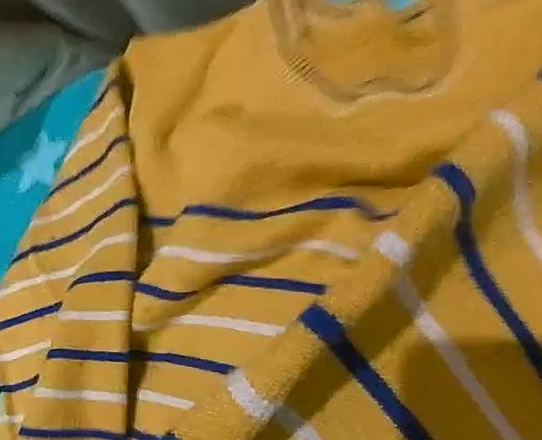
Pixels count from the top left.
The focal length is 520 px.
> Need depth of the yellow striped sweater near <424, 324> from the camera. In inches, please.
About 5.2 inches
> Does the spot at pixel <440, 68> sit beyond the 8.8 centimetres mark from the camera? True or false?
True
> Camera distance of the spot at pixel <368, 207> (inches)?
About 8.3 inches
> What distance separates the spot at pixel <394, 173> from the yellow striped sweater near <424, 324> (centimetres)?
About 9.0 centimetres
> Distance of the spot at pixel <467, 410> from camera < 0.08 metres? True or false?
False
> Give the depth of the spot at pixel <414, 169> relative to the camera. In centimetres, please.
About 20.5 centimetres
